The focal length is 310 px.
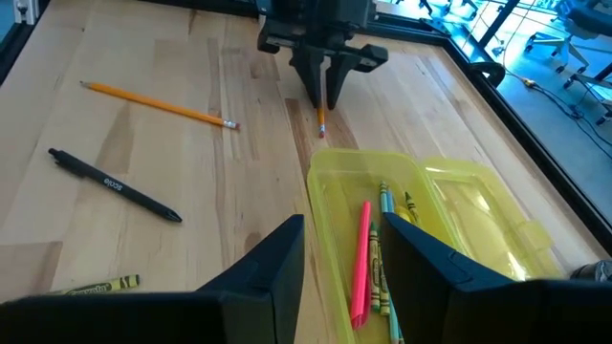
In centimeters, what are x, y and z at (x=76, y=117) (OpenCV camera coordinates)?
(-25.5, -6.1, 33.2)

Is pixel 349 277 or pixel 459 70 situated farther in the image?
pixel 459 70

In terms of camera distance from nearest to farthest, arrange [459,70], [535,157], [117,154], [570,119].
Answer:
[117,154] < [535,157] < [459,70] < [570,119]

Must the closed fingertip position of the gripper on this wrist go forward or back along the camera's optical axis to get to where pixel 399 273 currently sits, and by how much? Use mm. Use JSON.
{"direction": "back", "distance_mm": 26}

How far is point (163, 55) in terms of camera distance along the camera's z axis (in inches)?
17.03

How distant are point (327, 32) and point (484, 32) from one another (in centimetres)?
362.0

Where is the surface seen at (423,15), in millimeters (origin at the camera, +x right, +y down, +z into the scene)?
(272, -388, 756)

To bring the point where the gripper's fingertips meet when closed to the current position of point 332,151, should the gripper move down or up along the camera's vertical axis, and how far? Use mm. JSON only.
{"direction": "up", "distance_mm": 44}

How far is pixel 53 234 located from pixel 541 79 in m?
3.978

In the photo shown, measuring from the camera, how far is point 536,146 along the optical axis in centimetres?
51.8

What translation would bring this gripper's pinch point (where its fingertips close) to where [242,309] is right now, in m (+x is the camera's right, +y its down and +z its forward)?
(-0.020, 0.000, -0.067)

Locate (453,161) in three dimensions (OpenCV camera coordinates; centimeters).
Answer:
(19.8, -1.6, 43.2)

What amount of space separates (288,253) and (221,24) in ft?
1.790

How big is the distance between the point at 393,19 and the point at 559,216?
0.510 metres

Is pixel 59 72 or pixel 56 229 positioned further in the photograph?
pixel 59 72

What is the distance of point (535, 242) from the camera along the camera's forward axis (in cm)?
39.7

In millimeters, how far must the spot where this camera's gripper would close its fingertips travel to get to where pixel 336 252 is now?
217

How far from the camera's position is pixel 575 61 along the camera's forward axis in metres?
3.382

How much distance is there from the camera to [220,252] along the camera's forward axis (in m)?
0.285

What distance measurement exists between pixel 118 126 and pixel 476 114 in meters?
0.564

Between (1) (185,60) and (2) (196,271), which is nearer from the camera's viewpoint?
(2) (196,271)

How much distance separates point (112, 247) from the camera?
262mm

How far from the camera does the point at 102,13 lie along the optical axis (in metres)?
0.455

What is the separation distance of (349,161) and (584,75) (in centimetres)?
416.7

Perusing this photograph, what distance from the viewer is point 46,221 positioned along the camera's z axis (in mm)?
261

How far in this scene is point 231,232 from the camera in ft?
0.983

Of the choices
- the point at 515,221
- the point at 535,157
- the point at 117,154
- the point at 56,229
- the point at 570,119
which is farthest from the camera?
the point at 570,119
